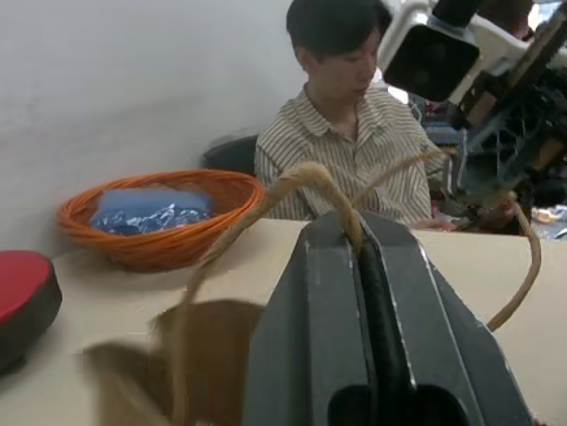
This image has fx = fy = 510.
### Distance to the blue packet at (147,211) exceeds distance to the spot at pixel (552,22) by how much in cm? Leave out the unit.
47.9

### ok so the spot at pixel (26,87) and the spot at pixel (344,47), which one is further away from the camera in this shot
spot at pixel (344,47)

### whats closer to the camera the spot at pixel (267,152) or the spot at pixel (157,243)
spot at pixel (157,243)

